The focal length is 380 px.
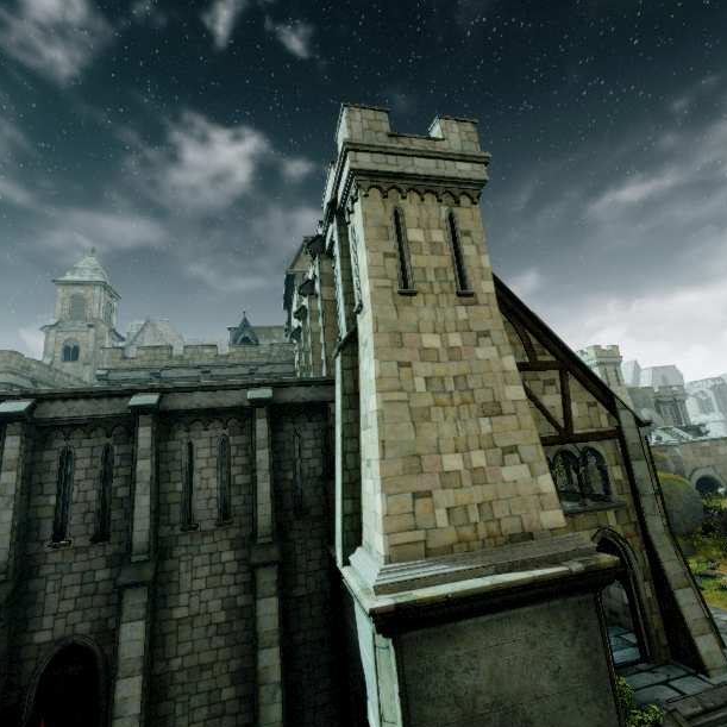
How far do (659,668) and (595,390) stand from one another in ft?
25.9

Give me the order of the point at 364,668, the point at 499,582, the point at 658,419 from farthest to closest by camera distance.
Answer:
the point at 658,419, the point at 364,668, the point at 499,582

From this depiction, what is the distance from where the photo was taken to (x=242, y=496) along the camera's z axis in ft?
37.8

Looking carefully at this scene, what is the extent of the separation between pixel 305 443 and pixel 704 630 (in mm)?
12482

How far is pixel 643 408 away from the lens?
47478mm

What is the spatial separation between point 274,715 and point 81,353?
48.4m

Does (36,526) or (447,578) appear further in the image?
(36,526)

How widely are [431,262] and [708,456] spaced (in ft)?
134

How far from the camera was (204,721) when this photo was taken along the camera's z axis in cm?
976

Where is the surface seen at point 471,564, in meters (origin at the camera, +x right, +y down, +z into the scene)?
(2.16, 3.99, 7.63)

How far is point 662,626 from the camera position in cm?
1141

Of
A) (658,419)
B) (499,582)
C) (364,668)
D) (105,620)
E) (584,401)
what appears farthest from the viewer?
(658,419)

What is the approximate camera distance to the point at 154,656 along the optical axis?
994 cm

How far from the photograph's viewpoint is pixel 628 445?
40.6 feet

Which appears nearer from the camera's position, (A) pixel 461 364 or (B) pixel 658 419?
(A) pixel 461 364

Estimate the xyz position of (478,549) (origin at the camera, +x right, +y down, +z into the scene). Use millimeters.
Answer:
(2419, 3874, 8030)

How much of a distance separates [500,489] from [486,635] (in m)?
2.77

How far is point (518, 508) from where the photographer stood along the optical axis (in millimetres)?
8503

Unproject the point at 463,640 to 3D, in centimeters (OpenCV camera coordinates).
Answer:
(186, 514, 713)

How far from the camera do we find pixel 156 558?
10.2m

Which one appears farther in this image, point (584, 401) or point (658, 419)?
point (658, 419)

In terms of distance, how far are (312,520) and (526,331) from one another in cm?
928

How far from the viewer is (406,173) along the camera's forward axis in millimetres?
10162
